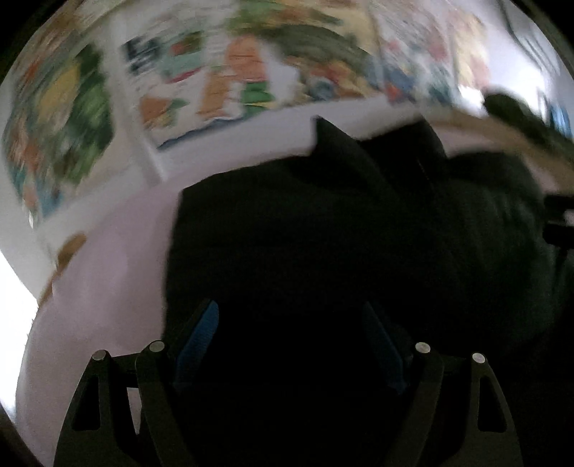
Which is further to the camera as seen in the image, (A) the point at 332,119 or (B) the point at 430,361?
(A) the point at 332,119

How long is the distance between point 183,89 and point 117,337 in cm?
42.0

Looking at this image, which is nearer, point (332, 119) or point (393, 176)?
point (393, 176)

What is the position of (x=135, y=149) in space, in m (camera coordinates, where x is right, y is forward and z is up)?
(-0.324, 0.357, 0.199)

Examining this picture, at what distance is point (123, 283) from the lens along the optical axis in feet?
0.614

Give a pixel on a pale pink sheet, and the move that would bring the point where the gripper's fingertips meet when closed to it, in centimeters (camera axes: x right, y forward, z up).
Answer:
(100, 287), offset (-20.8, 4.8, -1.5)

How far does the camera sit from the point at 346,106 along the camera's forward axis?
40.8 cm

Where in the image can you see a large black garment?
(323, 234)

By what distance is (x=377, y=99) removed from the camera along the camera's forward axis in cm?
40.4

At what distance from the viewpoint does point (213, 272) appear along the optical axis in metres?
0.162

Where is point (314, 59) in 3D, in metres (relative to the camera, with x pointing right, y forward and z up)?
(0.056, 0.333, 0.373)

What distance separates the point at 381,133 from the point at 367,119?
0.166 m

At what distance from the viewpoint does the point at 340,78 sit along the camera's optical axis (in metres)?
0.366

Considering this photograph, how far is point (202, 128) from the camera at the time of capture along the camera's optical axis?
373mm

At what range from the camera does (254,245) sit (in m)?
0.178

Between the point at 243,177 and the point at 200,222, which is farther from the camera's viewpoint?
the point at 243,177

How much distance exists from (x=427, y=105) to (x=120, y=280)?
72.9cm

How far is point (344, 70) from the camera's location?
0.356 metres

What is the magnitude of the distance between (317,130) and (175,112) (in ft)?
0.941
